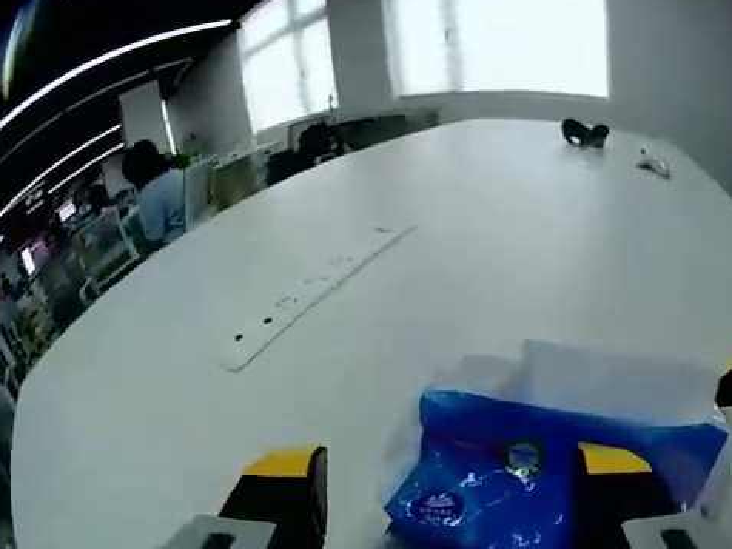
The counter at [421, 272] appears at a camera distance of 0.325 m.
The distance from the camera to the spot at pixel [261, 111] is 3.729 m.
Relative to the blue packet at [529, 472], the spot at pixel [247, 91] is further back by 3.607 m.
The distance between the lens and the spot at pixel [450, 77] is 2.198 m.
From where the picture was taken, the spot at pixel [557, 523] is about 0.079 m away.
